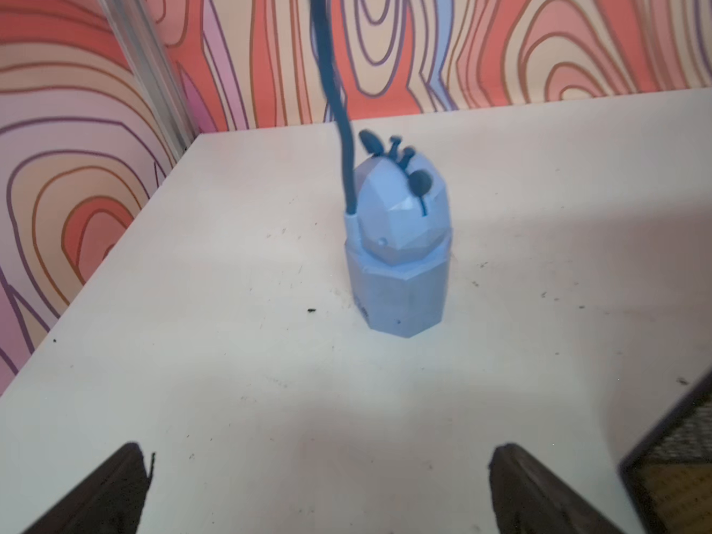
Q1. Please tell me the depth of pixel (286, 273) as seen from the camera. In centimeters, please.
A1. 27.2 cm

Q2. How much distance lies between pixel (597, 121) and pixel (286, 273), point to point, in centimeters?
A2. 31.4 cm

Q3. Between pixel (562, 426) and pixel (4, 48), which is at greater depth?
A3. pixel (4, 48)

Q4. Q: distance between pixel (63, 209) and pixel (562, 426), in centimeters?
A4. 40.9 cm

Q5. is the camera less than 10 cm away from pixel (131, 393)
A5. no

Q6. Need depth of pixel (92, 377) from the camera. In centimeters, please.
A6. 23.2 cm

Q7. Judging by depth only, is pixel (597, 121) nearer to the viewer than pixel (63, 209)?
A7. no

Q8. Find the real distance, not the image one, between pixel (4, 48) and pixel (131, 393). In centimeters, please.
A8. 28.1 cm

